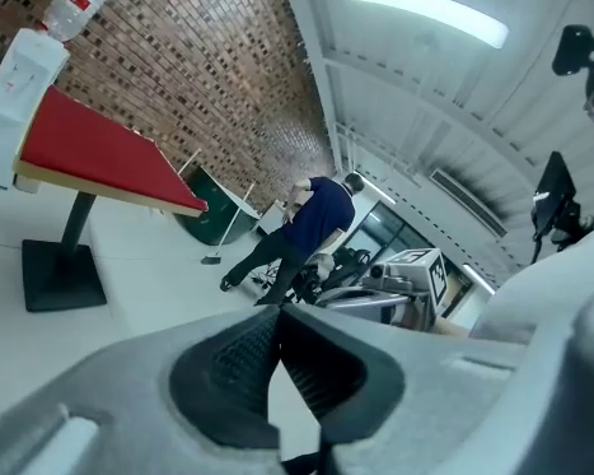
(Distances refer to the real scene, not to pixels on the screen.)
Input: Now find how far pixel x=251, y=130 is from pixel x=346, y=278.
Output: They're about 1.95 metres apart.
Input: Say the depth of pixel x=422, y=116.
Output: It's 1.95 metres away.
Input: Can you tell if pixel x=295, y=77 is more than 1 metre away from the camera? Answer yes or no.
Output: Yes.
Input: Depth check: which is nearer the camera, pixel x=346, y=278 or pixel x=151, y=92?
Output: Pixel x=151, y=92 is in front.
